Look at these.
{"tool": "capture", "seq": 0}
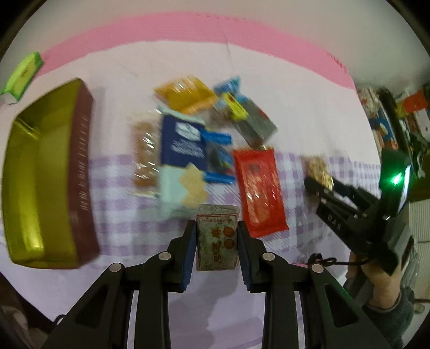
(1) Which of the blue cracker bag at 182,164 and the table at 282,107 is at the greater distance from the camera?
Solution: Seen from the camera, of the blue cracker bag at 182,164 and the table at 282,107 the further one is the table.
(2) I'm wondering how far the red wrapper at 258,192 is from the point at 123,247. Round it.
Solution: The distance from the point at 123,247 to the red wrapper at 258,192 is 18 cm.
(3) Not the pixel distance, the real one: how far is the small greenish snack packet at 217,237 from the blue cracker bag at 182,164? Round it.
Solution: distance from the small greenish snack packet at 217,237 to the blue cracker bag at 182,164 is roughly 9 cm
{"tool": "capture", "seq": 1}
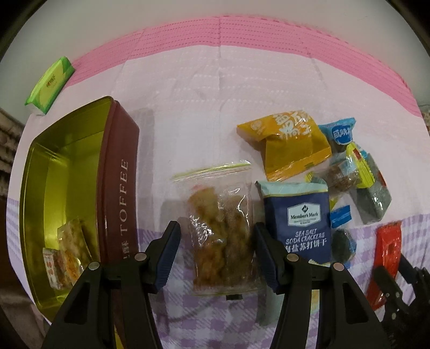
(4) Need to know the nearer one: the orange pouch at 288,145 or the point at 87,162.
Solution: From the camera's viewpoint, the closer of the orange pouch at 288,145 and the point at 87,162 is the orange pouch at 288,145.
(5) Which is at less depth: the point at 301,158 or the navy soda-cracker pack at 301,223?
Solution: From the camera's viewpoint, the closer of the point at 301,158 and the navy soda-cracker pack at 301,223 is the navy soda-cracker pack at 301,223.
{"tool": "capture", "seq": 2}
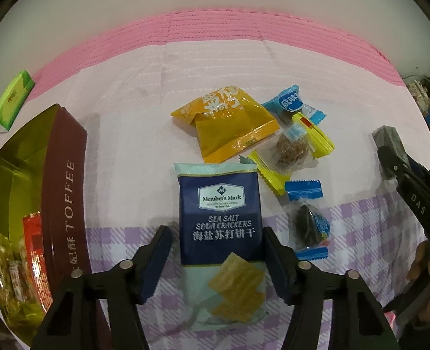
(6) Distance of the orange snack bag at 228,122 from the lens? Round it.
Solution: The orange snack bag at 228,122 has a depth from the camera of 14 cm.
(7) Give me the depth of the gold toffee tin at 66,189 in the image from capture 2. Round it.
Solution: The distance between the lens and the gold toffee tin at 66,189 in the image from capture 2 is 11 cm.
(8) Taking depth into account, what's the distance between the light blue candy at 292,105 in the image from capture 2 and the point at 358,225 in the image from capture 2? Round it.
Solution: The segment joining the light blue candy at 292,105 in the image from capture 2 and the point at 358,225 in the image from capture 2 has a length of 13 cm.
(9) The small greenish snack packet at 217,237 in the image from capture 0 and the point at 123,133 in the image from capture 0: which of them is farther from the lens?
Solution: Looking at the small greenish snack packet at 217,237 in the image from capture 0 and the point at 123,133 in the image from capture 0, the one further back is the point at 123,133 in the image from capture 0.
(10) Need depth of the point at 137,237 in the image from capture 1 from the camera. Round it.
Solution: Measured from the camera, the point at 137,237 in the image from capture 1 is 13 cm away.
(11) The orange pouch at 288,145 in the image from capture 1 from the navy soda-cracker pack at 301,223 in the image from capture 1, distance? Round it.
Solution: The orange pouch at 288,145 in the image from capture 1 and the navy soda-cracker pack at 301,223 in the image from capture 1 sit about 6 cm from each other.
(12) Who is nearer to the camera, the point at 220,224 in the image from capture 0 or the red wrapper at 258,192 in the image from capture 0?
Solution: Checking the point at 220,224 in the image from capture 0 against the red wrapper at 258,192 in the image from capture 0, the one with less depth is the point at 220,224 in the image from capture 0.
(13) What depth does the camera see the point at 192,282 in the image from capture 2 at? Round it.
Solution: The camera is separated from the point at 192,282 in the image from capture 2 by 10 cm.
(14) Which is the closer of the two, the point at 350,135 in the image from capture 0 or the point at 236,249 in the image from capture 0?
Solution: Between the point at 350,135 in the image from capture 0 and the point at 236,249 in the image from capture 0, the lens is nearest to the point at 236,249 in the image from capture 0.
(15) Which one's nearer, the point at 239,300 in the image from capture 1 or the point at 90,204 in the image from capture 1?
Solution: Of the point at 239,300 in the image from capture 1 and the point at 90,204 in the image from capture 1, nearest the camera position is the point at 239,300 in the image from capture 1.
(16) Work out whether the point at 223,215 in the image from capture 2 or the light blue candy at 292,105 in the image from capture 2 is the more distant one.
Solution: Between the point at 223,215 in the image from capture 2 and the light blue candy at 292,105 in the image from capture 2, the more distant from the lens is the light blue candy at 292,105 in the image from capture 2.
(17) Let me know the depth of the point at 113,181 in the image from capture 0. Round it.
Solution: The depth at the point at 113,181 in the image from capture 0 is 17 cm.
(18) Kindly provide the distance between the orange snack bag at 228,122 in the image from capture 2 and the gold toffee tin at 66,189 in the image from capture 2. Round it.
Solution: The vector from the orange snack bag at 228,122 in the image from capture 2 to the gold toffee tin at 66,189 in the image from capture 2 has a length of 14 cm.
